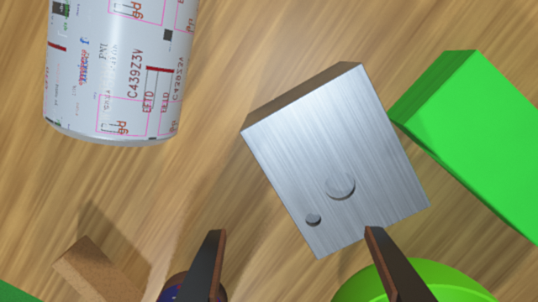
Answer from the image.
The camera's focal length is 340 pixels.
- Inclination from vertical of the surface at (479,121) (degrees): 90 deg
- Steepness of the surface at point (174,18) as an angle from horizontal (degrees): 58 deg
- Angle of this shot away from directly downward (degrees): 16 deg
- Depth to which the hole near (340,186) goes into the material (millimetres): 4mm
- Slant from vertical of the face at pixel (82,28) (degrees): 83 deg
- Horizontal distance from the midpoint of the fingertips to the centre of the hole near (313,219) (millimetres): 13mm
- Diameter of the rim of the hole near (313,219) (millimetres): 8mm
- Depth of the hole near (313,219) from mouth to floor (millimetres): 4mm
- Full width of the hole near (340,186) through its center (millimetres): 16mm
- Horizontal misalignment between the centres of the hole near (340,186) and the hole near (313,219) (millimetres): 22mm
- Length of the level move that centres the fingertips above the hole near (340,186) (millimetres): 26mm
